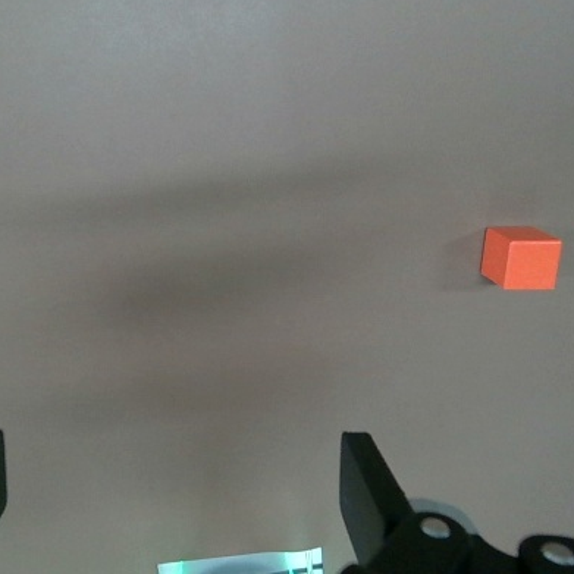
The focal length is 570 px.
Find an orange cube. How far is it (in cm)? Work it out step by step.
Pixel: (520, 257)
Endpoints: (520, 226), (520, 289)
Span in pixels = 289 - 226 = 63 px
True span ≈ 6.2 cm
Depth = focal length * true span / span in pixels = 570 * 6.2 / 63 = 56.1 cm
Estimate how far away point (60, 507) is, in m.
0.64
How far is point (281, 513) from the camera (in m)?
0.65
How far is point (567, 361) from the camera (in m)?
0.61
